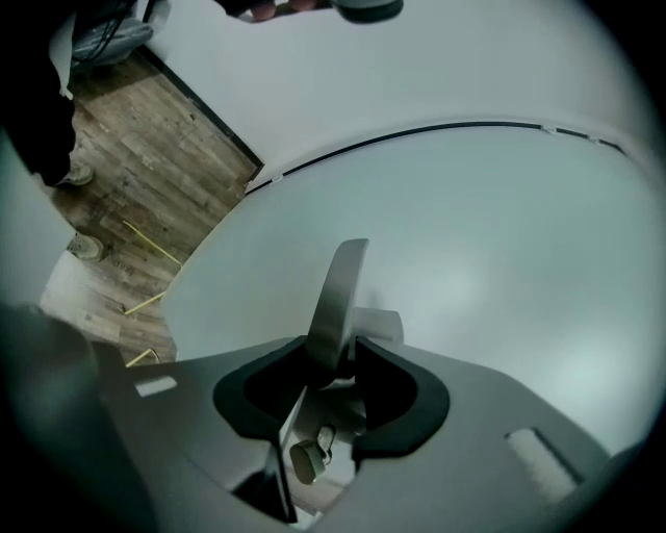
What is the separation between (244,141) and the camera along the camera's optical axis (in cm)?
82.1

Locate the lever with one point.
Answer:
(340, 296)

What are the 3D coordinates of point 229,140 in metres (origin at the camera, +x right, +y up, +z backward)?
(-0.693, 0.829, -0.770)

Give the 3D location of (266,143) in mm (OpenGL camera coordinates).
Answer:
(-424, 772, -812)

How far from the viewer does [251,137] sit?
790 mm

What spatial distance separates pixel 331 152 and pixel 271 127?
18.27 inches

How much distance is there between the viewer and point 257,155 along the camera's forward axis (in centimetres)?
92.0

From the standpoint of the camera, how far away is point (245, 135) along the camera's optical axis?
30.71 inches

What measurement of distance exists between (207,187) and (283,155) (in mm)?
509

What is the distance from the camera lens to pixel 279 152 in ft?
2.839

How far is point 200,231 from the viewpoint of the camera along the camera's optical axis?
73.6cm

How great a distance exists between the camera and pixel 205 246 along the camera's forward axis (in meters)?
0.718

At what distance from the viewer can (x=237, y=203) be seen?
0.918m
